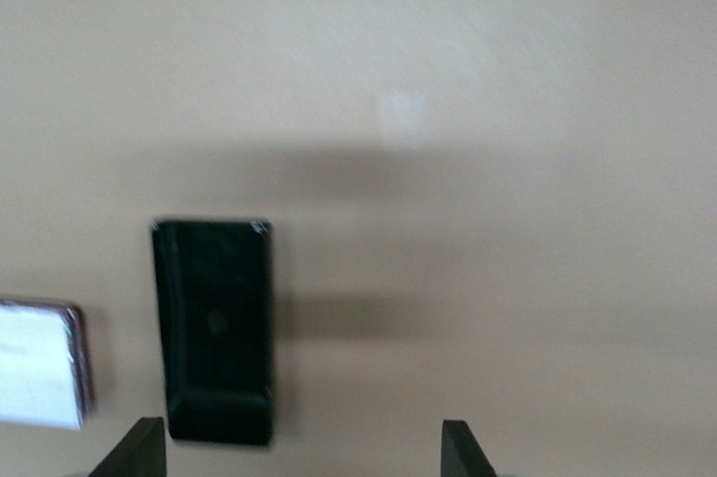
Relative to the end effector, the long slim black phone seen at x=214, y=330 falls on the left.
In the pointing direction, the distance still to close between the jaws and the white-lilac phone seen at x=23, y=361 is 0.140 m.
From the hand's current position, the white-lilac phone seen at x=23, y=361 is to the left.
Looking through the wrist camera, the vertical separation between the gripper's forward line and the long slim black phone seen at x=214, y=330 is 0.003 m up.
The depth of the long slim black phone seen at x=214, y=330 is 0.289 m.
